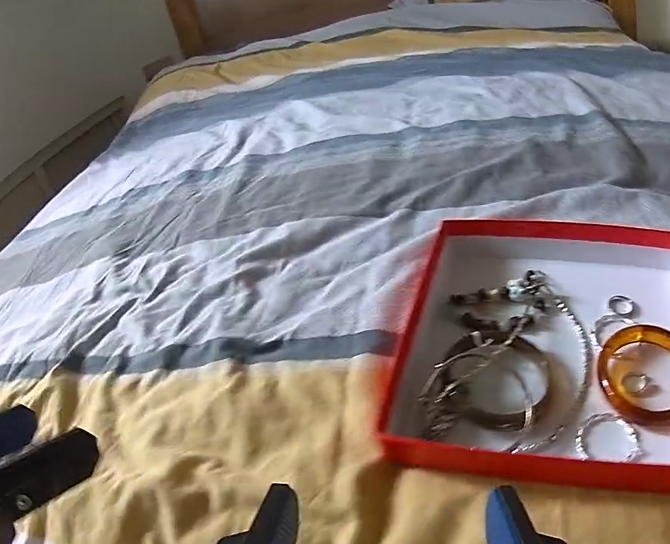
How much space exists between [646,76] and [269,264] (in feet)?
2.841

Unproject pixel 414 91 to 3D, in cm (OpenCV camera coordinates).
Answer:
(14.3, -36.0, 86.6)

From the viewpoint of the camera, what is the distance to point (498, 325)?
0.318 m

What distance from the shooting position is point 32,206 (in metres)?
1.603

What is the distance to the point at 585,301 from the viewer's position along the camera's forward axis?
0.316m

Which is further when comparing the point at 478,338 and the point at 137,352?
the point at 137,352

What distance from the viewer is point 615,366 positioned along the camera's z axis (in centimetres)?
26.5

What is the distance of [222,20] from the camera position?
5.830 ft

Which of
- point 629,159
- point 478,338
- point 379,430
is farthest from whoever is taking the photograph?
point 629,159

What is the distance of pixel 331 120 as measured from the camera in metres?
0.819

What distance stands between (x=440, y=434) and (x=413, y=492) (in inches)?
1.67

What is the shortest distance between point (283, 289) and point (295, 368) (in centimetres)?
10.5

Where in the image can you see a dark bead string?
(488,305)

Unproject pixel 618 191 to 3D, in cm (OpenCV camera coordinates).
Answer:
(27.0, -9.3, 39.6)

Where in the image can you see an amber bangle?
(652, 374)

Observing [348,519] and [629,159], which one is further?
[629,159]

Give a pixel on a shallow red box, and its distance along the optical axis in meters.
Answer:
(541, 457), 0.205 meters

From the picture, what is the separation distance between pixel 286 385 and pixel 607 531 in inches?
9.09

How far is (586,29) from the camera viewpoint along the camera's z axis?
119.9 centimetres

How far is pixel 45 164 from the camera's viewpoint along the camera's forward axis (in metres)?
1.671
